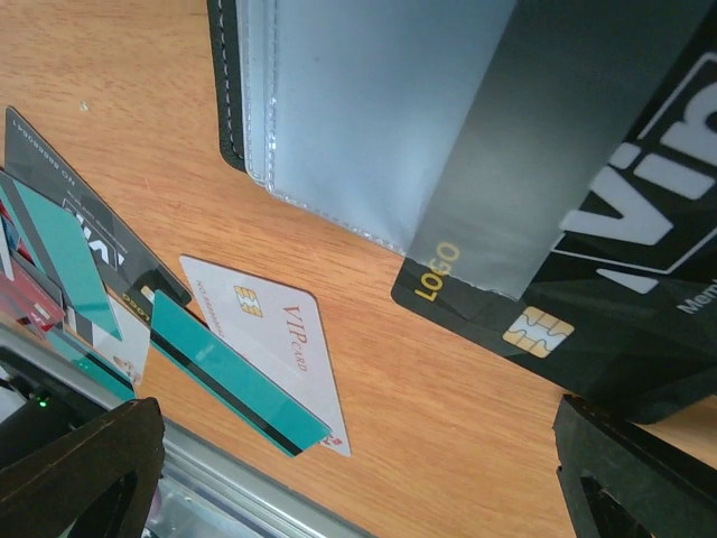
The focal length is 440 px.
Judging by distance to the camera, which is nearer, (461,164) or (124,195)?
(461,164)

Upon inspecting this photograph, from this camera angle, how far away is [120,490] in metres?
0.08

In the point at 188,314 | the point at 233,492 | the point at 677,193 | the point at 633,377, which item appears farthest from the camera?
the point at 233,492

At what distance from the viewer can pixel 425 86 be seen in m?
0.06

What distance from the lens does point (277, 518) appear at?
0.923 ft

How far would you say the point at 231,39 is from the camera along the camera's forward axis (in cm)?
8.0

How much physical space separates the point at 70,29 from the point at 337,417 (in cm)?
13.6

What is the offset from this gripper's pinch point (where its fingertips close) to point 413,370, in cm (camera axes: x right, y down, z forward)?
(1.5, -0.6, 2.2)

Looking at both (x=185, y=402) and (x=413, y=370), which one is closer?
(x=413, y=370)

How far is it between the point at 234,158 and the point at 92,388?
12.35 inches

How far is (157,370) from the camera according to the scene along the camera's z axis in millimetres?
227

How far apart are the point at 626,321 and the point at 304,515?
0.815 feet

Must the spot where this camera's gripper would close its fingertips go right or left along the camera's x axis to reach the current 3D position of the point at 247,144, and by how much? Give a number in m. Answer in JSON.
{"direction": "left", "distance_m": 0.023}

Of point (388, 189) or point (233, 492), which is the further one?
point (233, 492)

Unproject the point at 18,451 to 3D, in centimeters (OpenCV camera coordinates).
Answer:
(-25.8, 14.2, 33.4)

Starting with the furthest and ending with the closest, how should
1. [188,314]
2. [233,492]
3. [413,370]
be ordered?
[233,492]
[188,314]
[413,370]

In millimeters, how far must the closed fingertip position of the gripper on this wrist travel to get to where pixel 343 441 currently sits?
77

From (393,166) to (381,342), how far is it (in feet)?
0.19

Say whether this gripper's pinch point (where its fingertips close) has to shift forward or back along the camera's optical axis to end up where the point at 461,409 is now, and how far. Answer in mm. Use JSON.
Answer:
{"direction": "forward", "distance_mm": 22}

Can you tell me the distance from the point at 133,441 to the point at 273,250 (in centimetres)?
5.4

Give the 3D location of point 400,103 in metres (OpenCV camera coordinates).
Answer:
(0.007, -0.025, 0.067)

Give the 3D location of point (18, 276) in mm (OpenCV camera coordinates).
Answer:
(-184, 6, 238)

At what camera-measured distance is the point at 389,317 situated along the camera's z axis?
0.359 ft

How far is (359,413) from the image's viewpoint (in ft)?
0.48

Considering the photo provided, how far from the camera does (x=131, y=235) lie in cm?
15.1

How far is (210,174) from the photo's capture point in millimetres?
111
